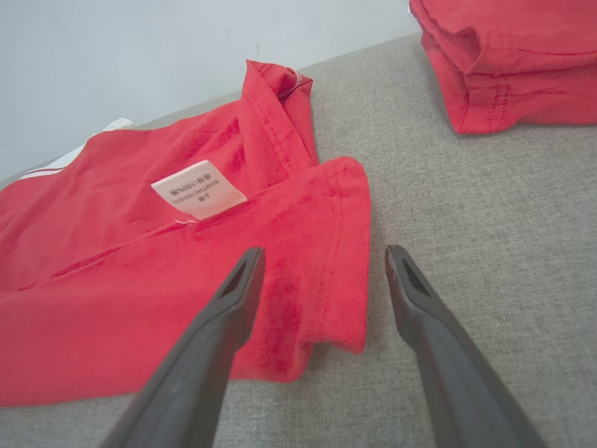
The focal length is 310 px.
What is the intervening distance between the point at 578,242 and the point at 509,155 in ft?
0.182

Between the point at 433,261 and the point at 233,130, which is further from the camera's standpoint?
the point at 233,130

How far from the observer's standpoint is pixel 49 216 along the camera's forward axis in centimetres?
28.2

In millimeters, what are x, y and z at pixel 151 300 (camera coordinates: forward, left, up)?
(156, 72, -38)

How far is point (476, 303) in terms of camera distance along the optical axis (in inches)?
4.11

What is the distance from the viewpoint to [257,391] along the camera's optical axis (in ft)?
0.380

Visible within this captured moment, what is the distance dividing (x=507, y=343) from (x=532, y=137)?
110 mm

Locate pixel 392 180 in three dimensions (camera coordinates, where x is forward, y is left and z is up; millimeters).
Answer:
(159, -49, 23)

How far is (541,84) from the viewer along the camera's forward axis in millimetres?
137

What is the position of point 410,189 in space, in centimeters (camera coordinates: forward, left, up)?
(15.0, -5.6, 1.8)

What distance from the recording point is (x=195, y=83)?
0.550m

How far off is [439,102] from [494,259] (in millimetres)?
122

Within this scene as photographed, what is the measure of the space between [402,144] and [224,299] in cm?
13.8

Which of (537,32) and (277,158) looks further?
(277,158)

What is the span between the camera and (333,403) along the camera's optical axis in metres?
0.103

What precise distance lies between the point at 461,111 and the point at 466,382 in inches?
5.87

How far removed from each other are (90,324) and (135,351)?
1.34 inches

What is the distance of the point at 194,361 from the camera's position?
0.225ft

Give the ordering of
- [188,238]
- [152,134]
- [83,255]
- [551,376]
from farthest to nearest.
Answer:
[152,134] → [83,255] → [188,238] → [551,376]

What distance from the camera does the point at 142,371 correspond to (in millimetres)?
143

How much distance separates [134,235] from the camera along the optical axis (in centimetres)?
21.0

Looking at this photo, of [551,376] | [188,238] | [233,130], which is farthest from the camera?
[233,130]

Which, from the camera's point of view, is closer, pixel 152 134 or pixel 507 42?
pixel 507 42
